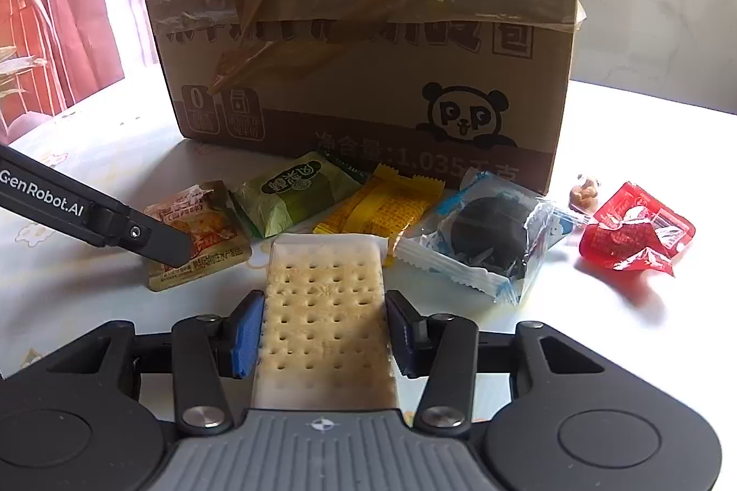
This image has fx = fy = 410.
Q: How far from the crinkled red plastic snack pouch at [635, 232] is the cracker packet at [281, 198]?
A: Looks like 19 centimetres.
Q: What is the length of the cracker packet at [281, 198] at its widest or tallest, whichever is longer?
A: My estimate is 6 centimetres.
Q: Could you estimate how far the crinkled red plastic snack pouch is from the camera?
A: Somewhere near 16 centimetres.
